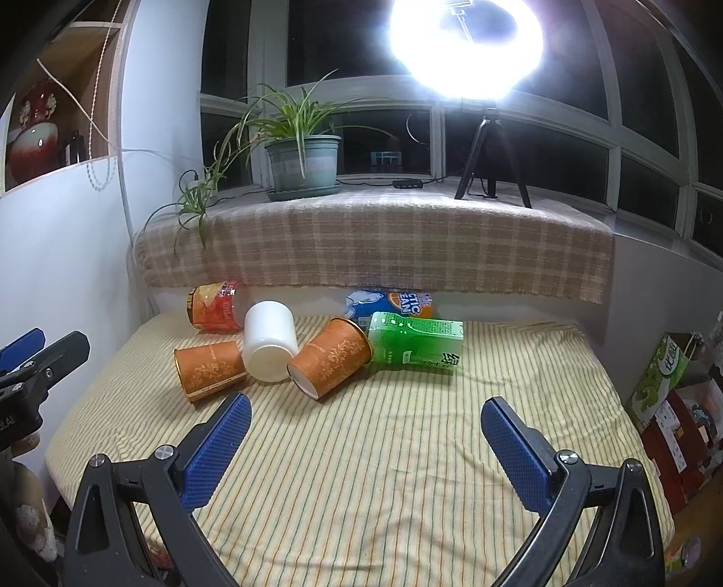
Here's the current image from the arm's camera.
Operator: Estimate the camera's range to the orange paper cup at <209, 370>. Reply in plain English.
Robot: The depth is 291 mm.
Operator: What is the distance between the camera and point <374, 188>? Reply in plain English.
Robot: 552 mm, roughly.
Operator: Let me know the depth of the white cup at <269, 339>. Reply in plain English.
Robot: Roughly 310 mm from the viewpoint.
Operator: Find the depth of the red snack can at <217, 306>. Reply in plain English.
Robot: Roughly 408 mm.
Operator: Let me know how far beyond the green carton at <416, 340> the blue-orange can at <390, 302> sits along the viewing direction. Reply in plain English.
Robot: About 65 mm further away.
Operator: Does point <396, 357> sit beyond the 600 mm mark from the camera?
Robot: No.
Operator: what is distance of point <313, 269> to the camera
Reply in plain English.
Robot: Point <313, 269> sits about 431 mm away.
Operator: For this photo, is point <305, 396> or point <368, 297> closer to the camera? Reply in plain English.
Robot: Point <305, 396> is in front.
